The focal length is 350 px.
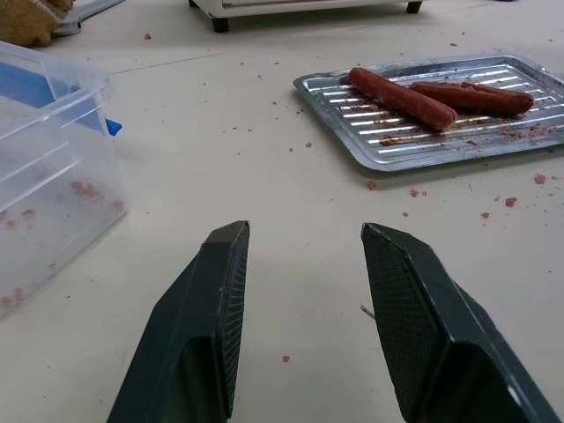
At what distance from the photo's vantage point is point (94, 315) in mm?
140

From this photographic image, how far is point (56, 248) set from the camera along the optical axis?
0.505 ft

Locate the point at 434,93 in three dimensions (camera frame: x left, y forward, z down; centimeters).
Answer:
(-11.5, 25.7, -9.0)

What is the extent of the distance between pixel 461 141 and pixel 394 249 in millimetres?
187

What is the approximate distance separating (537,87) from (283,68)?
0.728ft

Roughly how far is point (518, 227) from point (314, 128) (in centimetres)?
14.0

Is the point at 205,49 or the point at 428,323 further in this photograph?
the point at 205,49

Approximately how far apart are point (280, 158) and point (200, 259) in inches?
6.01

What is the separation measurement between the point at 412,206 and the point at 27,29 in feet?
1.387

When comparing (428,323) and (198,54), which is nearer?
(428,323)

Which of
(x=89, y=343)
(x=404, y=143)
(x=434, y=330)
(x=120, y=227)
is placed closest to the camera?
(x=434, y=330)

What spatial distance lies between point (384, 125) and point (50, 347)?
224 millimetres

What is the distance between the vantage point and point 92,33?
1.282ft

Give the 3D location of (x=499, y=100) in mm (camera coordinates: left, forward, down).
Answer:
(-161, 254, -84)

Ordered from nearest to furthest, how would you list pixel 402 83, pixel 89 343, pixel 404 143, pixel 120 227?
pixel 89 343 < pixel 120 227 < pixel 404 143 < pixel 402 83

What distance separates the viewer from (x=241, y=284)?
0.082m

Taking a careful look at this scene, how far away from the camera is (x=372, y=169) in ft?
0.693

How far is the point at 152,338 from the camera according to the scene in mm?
61

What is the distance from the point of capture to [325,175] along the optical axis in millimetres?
206

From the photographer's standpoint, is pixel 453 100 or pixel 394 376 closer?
pixel 394 376

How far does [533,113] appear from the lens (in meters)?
0.263

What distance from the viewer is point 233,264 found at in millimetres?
75

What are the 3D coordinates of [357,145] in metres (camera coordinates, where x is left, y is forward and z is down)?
(-0.046, 0.211, -0.042)
